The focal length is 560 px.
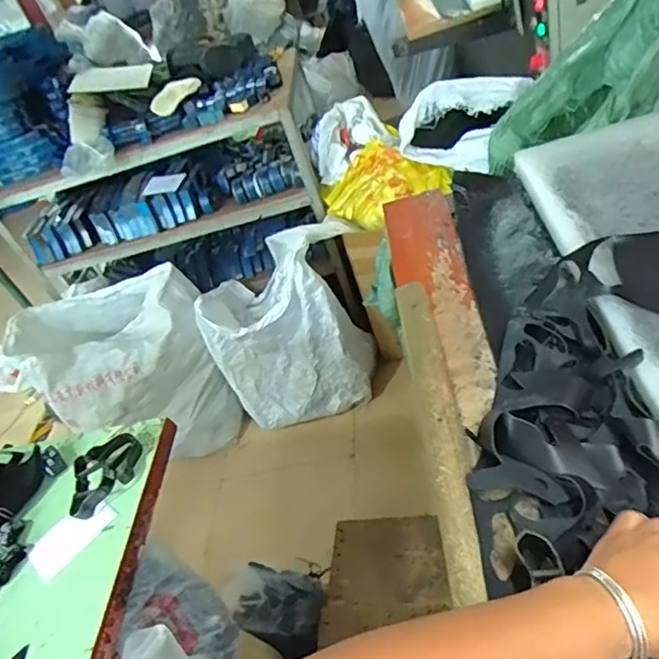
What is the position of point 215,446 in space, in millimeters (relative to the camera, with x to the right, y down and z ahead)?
(-394, 407, 1955)

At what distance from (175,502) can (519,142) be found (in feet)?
4.951

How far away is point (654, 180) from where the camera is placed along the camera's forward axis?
0.787m

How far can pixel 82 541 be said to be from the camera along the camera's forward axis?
0.995m

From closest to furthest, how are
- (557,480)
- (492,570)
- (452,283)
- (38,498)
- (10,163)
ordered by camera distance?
(492,570) < (557,480) < (452,283) < (38,498) < (10,163)

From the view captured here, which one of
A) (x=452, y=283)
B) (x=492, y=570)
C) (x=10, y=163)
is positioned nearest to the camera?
(x=492, y=570)

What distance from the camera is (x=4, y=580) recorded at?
37.86 inches

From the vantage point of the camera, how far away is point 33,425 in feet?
7.268

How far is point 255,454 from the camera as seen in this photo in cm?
196.3

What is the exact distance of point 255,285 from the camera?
2.092m

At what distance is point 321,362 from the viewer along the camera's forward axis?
1.909 metres

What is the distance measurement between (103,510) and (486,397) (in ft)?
2.458

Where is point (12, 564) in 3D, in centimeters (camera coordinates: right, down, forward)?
(-54.8, 40.6, 97.6)

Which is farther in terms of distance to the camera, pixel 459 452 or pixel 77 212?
pixel 77 212

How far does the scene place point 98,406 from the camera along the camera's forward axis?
1734mm

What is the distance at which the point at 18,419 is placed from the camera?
7.283 ft

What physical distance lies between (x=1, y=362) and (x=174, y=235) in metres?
0.844

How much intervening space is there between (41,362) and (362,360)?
0.984 m

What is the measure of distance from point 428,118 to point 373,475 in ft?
3.781

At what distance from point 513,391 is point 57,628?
30.73 inches

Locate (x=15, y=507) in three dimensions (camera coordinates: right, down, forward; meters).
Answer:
(-0.589, 0.336, 1.064)

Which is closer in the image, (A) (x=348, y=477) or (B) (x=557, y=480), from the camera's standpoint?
(B) (x=557, y=480)

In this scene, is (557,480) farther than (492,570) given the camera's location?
Yes
